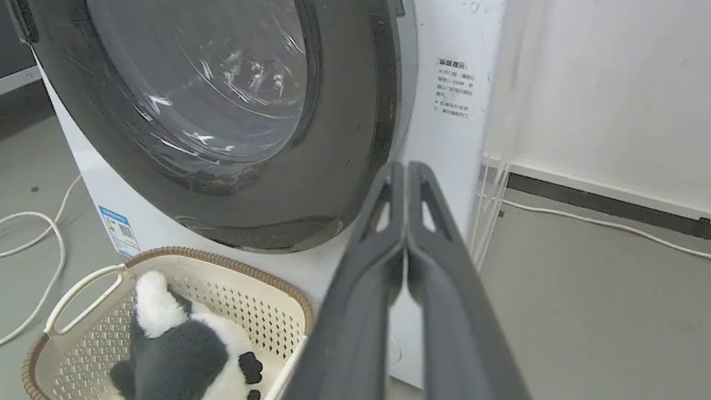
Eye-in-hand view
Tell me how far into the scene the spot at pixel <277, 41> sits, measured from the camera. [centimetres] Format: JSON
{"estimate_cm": 42.8}
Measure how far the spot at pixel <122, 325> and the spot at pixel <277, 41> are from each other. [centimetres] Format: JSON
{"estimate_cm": 46.8}
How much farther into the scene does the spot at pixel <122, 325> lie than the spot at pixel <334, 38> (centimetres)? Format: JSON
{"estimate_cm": 34.2}
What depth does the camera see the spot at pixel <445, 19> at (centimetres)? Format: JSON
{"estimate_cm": 29.9}
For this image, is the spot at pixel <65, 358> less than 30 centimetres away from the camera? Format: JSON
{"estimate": false}
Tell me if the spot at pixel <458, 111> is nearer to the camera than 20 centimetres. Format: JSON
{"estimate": false}
